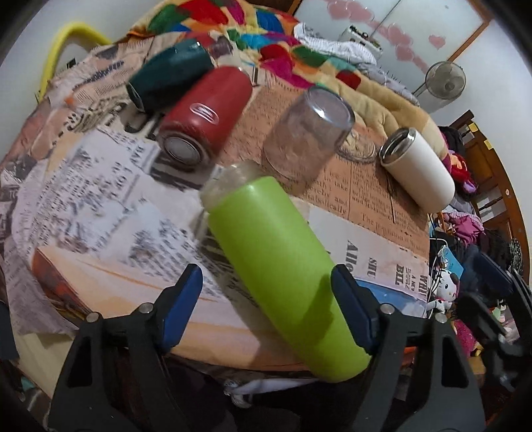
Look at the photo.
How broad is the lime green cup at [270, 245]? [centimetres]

6.0 centimetres

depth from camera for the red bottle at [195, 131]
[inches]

5.4 inches

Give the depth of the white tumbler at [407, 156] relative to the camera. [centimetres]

22.7 centimetres

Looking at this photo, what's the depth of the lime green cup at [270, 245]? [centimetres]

12.7 centimetres

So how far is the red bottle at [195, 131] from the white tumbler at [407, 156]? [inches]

10.5 inches

